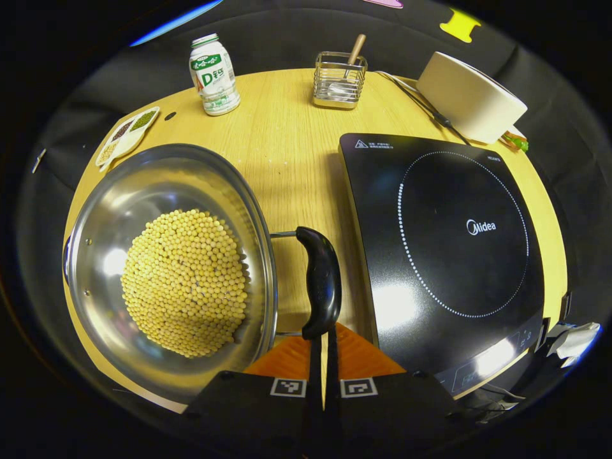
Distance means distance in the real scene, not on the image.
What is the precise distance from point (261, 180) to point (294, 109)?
16.5cm

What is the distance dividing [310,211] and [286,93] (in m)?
0.28

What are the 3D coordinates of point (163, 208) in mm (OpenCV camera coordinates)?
(-176, -30, 207)

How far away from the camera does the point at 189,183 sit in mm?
192

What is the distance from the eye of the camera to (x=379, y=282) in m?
0.14

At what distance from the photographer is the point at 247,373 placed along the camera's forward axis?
0.07 metres

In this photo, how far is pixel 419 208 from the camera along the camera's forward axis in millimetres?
159

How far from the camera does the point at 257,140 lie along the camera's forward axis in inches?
10.13

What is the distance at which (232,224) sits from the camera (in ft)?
0.66

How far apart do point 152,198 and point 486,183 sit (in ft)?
1.32

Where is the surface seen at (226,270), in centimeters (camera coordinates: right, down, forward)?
(-8.1, 4.7, 19.3)

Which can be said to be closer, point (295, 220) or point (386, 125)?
point (295, 220)

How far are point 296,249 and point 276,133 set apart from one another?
0.625ft

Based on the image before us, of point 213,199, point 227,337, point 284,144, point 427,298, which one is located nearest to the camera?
point 427,298

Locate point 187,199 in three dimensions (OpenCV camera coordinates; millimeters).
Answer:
(-137, -39, 204)

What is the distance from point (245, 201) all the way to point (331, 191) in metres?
0.11

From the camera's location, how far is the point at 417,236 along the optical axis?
0.15 metres

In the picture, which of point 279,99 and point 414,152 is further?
point 279,99

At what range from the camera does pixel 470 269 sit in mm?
138

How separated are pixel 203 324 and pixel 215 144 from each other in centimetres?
26.8

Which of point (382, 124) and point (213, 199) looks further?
point (382, 124)

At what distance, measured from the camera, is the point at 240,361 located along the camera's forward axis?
0.14 metres

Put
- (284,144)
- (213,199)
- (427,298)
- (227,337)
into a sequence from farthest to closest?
(284,144)
(213,199)
(227,337)
(427,298)
